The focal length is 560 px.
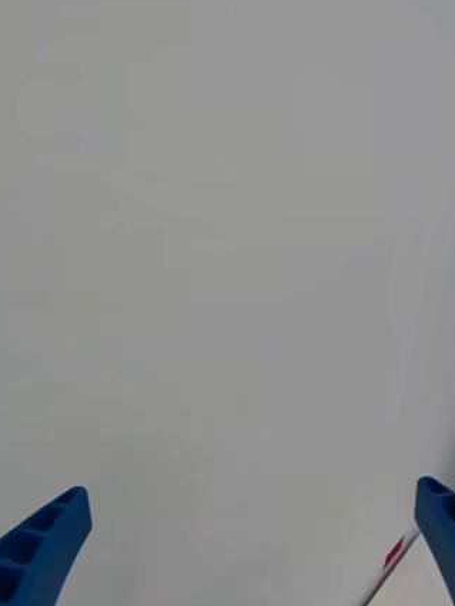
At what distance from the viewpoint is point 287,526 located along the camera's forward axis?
339 millimetres

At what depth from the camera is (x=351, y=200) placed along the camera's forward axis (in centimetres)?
28.9

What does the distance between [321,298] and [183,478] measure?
116mm

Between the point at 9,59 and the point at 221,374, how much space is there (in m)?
0.146

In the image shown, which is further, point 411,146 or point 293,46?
point 411,146

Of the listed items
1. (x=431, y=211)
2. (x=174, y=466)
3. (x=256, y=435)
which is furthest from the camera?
(x=431, y=211)

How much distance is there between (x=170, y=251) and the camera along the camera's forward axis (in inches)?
8.00

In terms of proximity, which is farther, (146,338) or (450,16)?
(450,16)

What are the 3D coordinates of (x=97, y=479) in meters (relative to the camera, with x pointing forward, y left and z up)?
(0.206, 0.048, -0.066)

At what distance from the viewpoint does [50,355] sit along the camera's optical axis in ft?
0.579

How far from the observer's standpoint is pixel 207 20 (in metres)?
0.188

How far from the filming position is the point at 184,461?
0.794 feet

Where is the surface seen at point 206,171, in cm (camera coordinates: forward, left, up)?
(20.6, 0.7, 4.7)

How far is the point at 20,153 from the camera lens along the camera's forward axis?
0.502 feet

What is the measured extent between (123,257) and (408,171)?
0.686 feet

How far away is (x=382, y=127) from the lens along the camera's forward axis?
0.292 meters

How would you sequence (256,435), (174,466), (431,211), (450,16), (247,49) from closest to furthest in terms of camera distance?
(247,49), (174,466), (256,435), (450,16), (431,211)

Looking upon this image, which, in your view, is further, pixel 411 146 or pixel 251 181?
pixel 411 146

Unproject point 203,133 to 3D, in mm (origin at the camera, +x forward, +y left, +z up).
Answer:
(200, 8, 59)

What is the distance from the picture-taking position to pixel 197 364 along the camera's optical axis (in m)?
0.231

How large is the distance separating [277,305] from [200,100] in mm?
103

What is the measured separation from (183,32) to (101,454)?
0.478 feet

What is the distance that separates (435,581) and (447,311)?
0.302m
